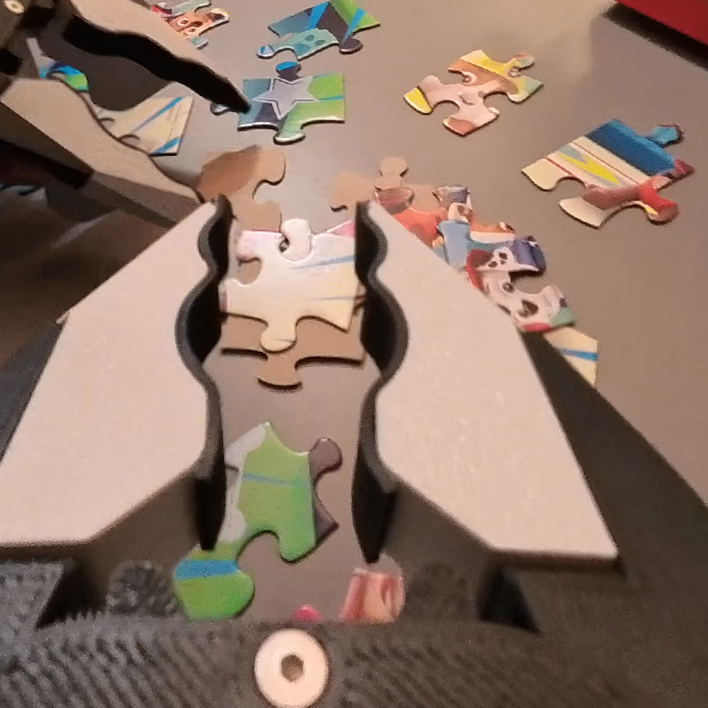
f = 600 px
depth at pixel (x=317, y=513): 211 mm
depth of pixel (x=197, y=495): 73 mm
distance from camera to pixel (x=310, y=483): 215 mm
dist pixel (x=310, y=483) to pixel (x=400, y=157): 164 mm
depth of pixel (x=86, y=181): 209 mm
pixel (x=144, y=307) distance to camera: 94 mm
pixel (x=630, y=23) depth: 325 mm
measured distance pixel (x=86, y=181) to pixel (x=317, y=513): 147 mm
